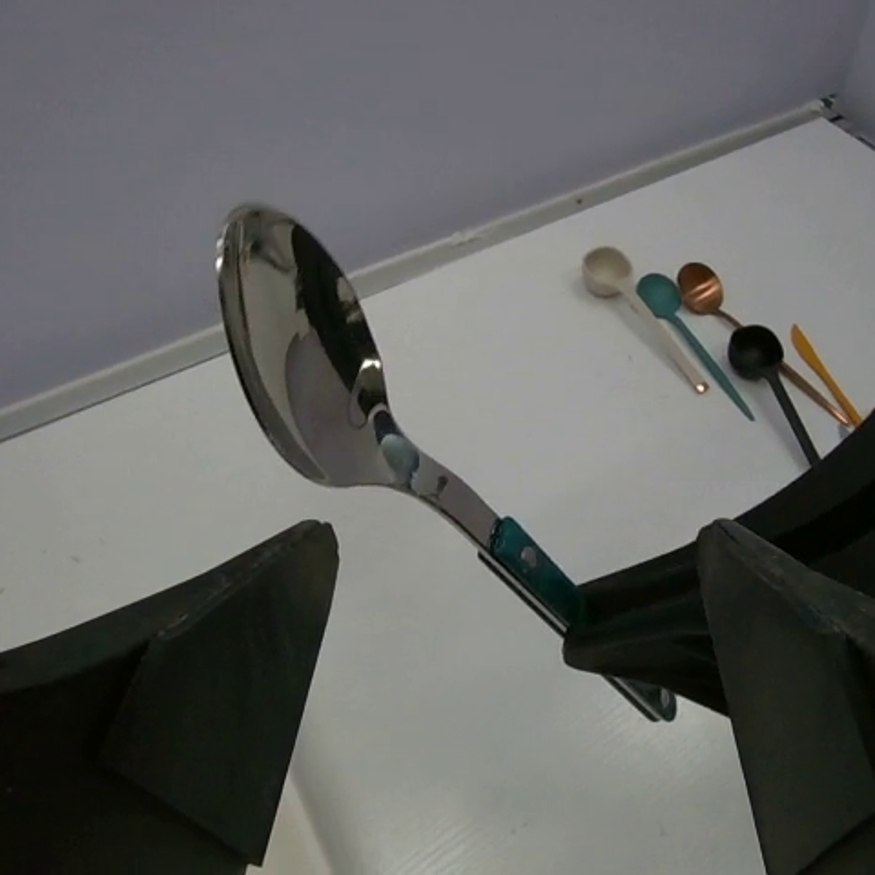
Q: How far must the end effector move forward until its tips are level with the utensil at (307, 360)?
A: 1.8 cm
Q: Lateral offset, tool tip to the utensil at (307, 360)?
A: left: 3.9 cm
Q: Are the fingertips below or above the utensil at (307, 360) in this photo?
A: below
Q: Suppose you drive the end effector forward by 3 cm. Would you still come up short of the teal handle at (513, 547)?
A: no
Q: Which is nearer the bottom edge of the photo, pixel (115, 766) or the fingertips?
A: pixel (115, 766)
